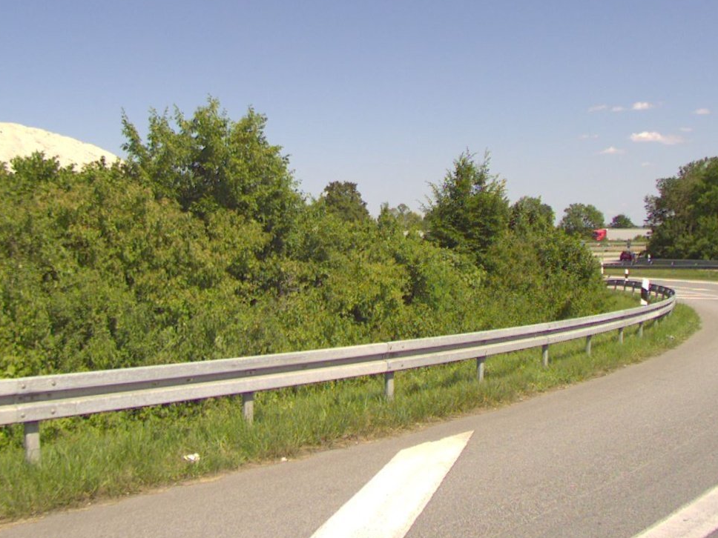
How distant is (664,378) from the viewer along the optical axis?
10569 mm

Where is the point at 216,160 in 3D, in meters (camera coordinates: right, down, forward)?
(-2.36, -1.73, 11.98)

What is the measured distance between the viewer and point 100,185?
13.1 m

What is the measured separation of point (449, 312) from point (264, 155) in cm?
533

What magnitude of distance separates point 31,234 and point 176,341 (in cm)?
233

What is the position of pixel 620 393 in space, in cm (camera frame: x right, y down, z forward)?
(315, 147, 935)

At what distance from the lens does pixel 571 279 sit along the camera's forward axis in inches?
810

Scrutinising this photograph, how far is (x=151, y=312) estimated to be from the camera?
1055 cm

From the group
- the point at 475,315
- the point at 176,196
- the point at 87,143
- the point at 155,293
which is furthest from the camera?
the point at 87,143

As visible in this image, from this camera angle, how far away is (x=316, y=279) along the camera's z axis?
46.1 feet

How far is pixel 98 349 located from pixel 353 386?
4322 millimetres

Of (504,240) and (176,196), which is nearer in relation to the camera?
(176,196)

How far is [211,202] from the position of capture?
39.2 feet

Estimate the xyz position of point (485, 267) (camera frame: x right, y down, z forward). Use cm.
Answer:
(333, -3, 2010)

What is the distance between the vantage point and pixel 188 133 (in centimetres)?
1322

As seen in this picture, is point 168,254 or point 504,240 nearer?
point 168,254

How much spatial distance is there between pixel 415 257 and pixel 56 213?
8.12 m

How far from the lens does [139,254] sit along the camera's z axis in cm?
1030

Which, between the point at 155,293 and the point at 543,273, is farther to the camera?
the point at 543,273

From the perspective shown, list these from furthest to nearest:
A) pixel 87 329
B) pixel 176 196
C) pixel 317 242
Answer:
pixel 317 242, pixel 176 196, pixel 87 329

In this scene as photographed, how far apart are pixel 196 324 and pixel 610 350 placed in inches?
279

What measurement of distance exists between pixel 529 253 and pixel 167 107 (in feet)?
45.3

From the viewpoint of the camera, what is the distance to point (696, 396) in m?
9.20
